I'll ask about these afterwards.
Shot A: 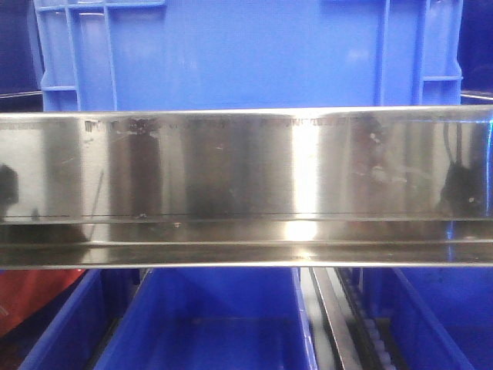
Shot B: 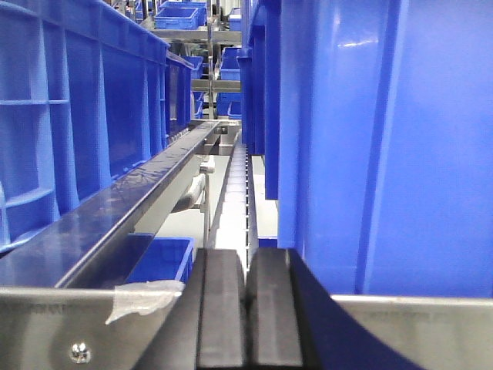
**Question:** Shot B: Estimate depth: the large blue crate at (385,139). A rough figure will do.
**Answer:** About 171 mm

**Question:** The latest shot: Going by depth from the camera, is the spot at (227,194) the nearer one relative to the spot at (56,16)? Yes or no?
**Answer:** No

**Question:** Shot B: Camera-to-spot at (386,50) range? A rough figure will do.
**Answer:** About 162 mm

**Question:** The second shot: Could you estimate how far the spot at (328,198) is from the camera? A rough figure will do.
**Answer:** About 183 mm

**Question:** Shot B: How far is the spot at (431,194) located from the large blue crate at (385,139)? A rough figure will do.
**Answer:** About 36 mm

